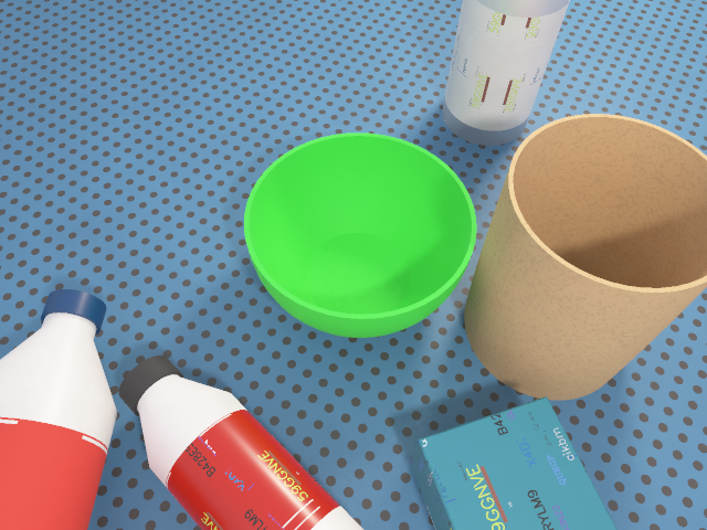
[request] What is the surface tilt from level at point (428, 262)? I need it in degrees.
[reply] Approximately 49°
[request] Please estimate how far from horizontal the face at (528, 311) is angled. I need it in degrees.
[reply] Approximately 90°
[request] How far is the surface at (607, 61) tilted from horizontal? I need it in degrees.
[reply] Approximately 0°
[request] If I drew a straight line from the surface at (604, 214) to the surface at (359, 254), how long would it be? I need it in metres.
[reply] Approximately 0.147 meters
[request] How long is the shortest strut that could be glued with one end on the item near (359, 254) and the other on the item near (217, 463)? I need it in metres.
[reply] Approximately 0.051 meters
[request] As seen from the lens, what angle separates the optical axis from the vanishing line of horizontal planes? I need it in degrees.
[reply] Approximately 57°
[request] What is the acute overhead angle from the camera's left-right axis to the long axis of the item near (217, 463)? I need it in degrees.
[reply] Approximately 44°
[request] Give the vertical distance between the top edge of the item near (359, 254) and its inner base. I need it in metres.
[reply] Approximately 0.060 meters
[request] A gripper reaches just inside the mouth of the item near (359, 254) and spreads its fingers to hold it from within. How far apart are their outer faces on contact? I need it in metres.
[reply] Approximately 0.121 meters
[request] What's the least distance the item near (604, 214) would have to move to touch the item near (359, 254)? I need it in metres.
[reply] Approximately 0.005 meters
